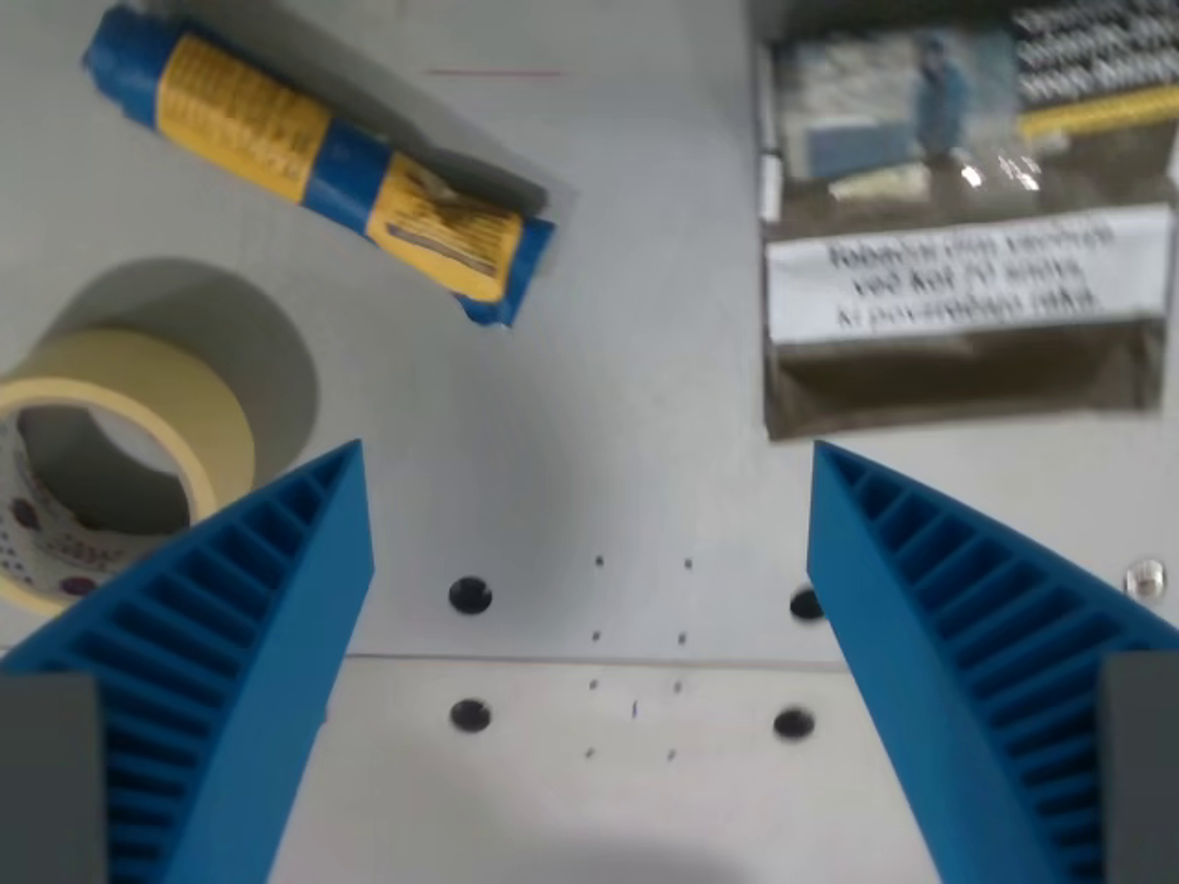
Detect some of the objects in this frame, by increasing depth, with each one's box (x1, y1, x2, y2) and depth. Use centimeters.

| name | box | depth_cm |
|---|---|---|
| blue and yellow tube | [85, 7, 553, 326] | 33.8 |
| masking tape roll | [0, 330, 254, 615] | 41.0 |

